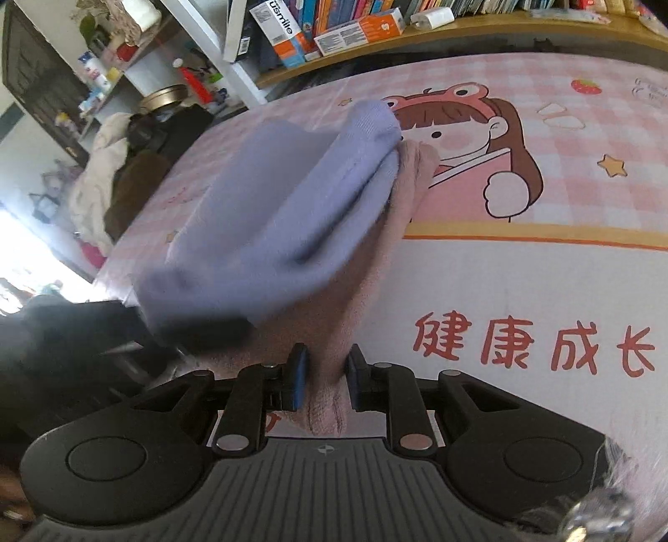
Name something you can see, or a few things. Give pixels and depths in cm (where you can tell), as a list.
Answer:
- desk cover [564,104]: 18.6 cm
- cartoon girl [468,138]: 21.9 cm
- orange-bordered white panel [522,284]: 14.0 cm
- red strawberry [587,86]
- gold star [613,166]

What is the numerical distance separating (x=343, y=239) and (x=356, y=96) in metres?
0.288

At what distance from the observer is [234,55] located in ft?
1.426

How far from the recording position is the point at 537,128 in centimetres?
18.8

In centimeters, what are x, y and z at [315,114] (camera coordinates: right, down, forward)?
(-0.9, -22.0, 38.0)

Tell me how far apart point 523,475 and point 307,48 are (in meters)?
0.615

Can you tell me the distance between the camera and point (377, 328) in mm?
170

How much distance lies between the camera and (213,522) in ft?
0.113

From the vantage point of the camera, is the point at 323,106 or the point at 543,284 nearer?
the point at 543,284

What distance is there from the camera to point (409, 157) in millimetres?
195

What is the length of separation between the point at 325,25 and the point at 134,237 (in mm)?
511

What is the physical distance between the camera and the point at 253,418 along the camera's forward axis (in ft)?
0.215

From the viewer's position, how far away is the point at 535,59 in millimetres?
240

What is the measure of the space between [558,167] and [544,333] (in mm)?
126

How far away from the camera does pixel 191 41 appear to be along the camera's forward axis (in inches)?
28.22

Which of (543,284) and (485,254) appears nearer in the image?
(543,284)

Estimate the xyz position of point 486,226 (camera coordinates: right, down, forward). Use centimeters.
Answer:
(10.0, -3.1, 16.9)

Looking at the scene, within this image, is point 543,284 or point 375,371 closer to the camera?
point 375,371
